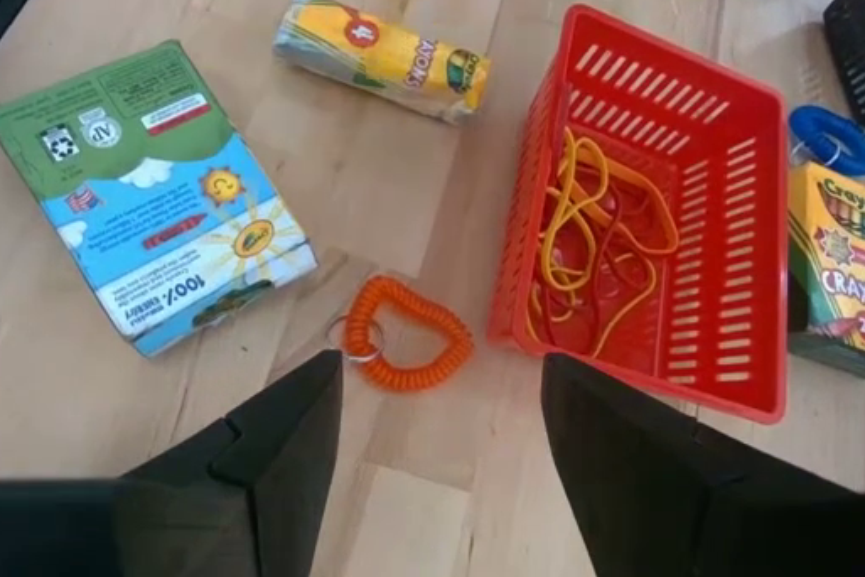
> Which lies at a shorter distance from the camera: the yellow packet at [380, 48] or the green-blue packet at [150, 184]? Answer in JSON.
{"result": "green-blue packet"}
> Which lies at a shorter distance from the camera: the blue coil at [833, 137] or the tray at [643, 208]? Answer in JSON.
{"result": "tray"}
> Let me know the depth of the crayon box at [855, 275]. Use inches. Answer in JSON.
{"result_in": 10.8}
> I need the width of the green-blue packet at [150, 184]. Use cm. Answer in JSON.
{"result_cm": 7.3}
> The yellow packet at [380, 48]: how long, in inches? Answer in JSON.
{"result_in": 3.6}
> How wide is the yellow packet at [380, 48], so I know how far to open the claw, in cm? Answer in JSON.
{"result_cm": 3.1}
